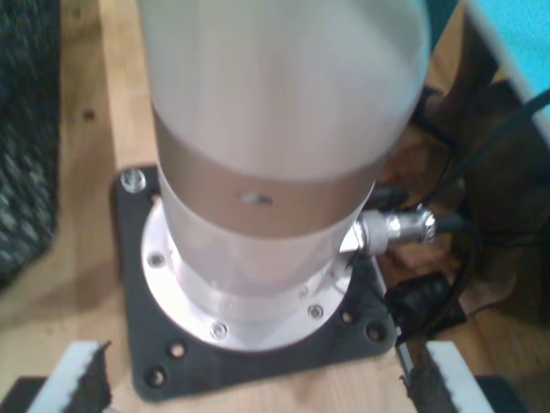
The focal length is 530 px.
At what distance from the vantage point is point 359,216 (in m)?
0.293

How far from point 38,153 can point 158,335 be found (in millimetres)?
111

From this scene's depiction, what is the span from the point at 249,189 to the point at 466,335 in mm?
1098

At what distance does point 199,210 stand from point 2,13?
16.9cm

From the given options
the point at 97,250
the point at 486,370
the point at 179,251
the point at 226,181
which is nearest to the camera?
the point at 226,181

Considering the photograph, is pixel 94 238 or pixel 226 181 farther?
pixel 94 238

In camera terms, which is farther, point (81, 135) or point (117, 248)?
point (81, 135)

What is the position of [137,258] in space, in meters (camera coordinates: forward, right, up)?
(0.306, -0.079, -0.030)

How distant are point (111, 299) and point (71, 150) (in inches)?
4.14

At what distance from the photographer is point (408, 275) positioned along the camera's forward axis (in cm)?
116.8

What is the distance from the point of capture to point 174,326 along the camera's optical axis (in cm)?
28.8

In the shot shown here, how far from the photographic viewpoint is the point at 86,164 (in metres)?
0.340

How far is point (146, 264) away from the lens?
0.295 metres

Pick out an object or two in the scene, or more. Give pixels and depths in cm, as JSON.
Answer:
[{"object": "black mounting plate", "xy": [161, 355], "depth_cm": 28.0}]

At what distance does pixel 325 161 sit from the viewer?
6.25 inches

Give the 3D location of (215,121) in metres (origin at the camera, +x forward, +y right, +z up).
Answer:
(0.150, -0.017, 0.024)

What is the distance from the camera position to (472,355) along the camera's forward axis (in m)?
1.126

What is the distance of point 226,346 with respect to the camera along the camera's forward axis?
0.911ft
